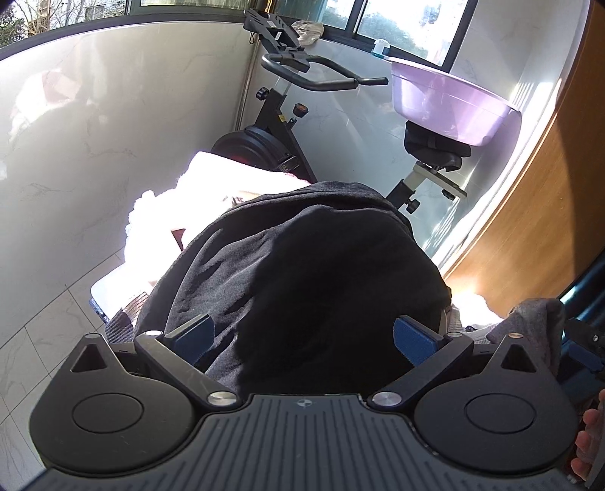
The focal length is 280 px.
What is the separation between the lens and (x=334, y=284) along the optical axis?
294mm

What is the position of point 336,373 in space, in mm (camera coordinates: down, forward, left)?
(120, 258, -31)

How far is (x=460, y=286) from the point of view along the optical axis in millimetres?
648

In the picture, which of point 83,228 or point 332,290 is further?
point 83,228

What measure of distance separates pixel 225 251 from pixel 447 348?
10.27 inches

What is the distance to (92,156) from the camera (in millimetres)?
759

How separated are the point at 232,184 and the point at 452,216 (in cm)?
91.6

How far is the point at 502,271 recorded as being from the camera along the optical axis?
1.846 ft

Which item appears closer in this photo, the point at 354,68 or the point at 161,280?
the point at 161,280

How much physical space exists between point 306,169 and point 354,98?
1.338 feet

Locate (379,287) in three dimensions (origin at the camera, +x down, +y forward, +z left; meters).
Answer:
(0.040, 0.297, -0.081)

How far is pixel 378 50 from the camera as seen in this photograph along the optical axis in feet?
3.047

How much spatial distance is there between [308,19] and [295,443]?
1.564 m

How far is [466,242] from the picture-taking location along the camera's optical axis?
598mm

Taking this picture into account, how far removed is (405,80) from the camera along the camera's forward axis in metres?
0.635

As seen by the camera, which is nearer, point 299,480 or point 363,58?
point 299,480

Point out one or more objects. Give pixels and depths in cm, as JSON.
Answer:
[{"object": "purple basin", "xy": [453, 110], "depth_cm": 59.1}, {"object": "exercise bike", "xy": [287, 125], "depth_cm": 95.6}, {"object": "dark garment", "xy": [302, 272], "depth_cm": 29.2}]

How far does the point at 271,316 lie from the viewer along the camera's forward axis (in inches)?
10.72
